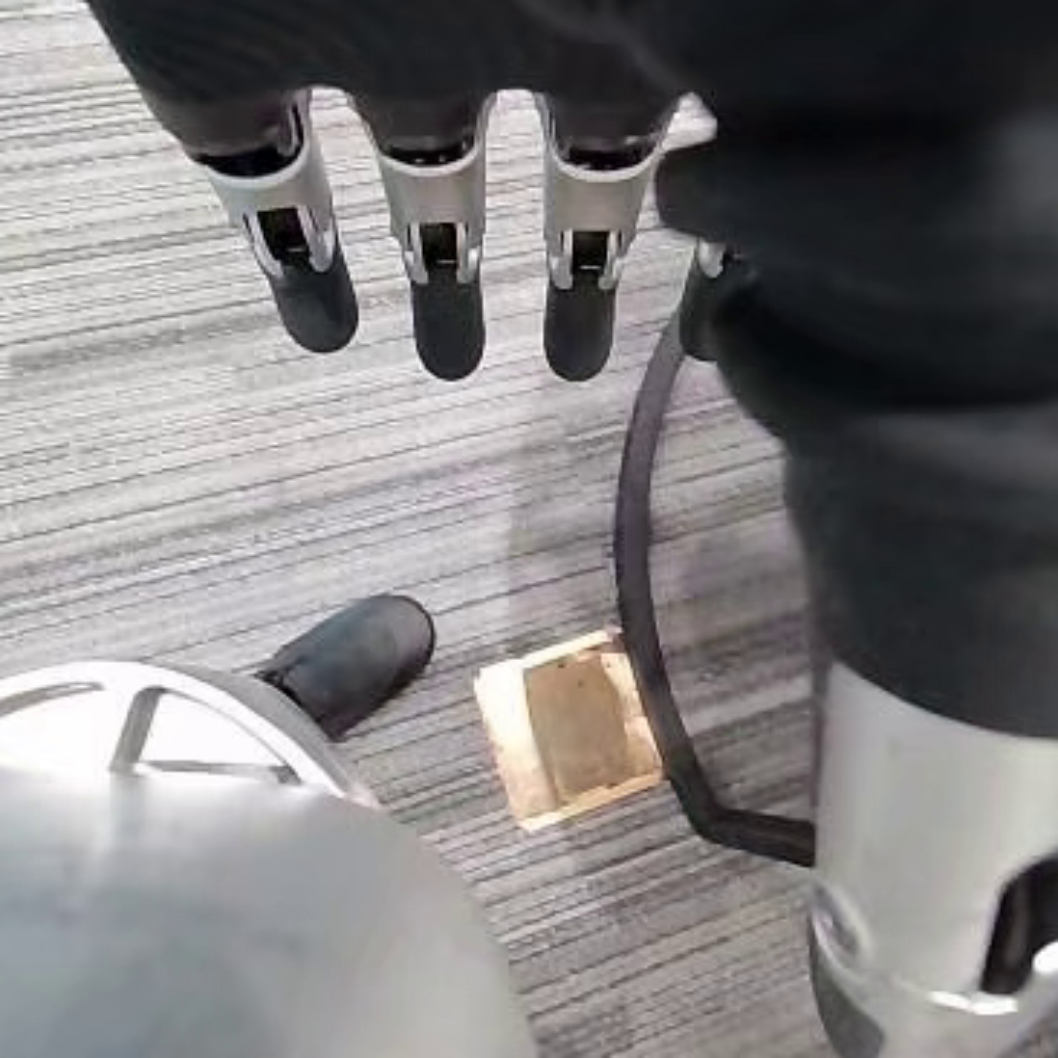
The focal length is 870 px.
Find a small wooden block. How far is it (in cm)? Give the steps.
Pixel: (573, 727)
Edges: (540, 651), (591, 808)
Size in pixels = sqrt((591 - 540)^2 + (808 - 651)^2) = 165 px
Real size: about 11.2 cm
Distance from the camera = focal length * real size / size in pixels = 870 * 11.2 / 165 = 59.1 cm
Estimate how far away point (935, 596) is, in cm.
6.5
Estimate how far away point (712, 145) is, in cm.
6.8
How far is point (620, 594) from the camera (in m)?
0.622
